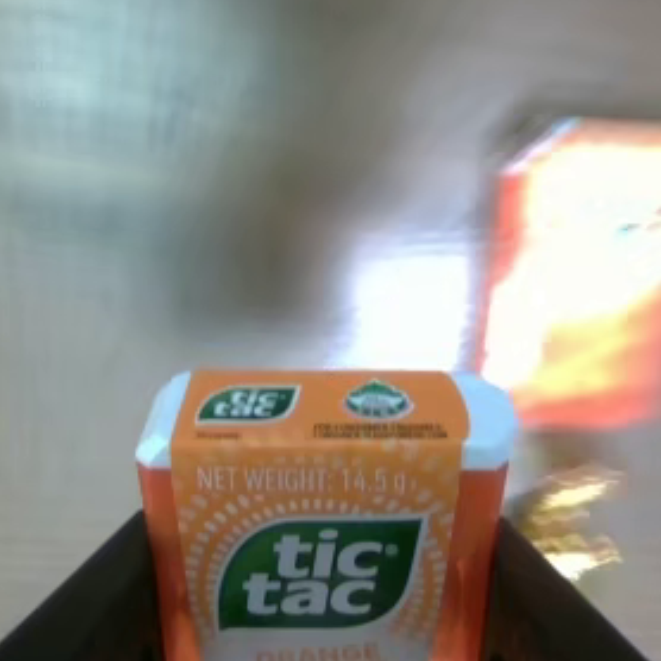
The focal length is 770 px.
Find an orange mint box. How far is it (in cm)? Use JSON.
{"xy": [319, 474], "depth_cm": 6.9}
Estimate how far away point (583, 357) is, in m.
0.185
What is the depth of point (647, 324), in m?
0.183
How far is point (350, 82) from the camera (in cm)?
16.3
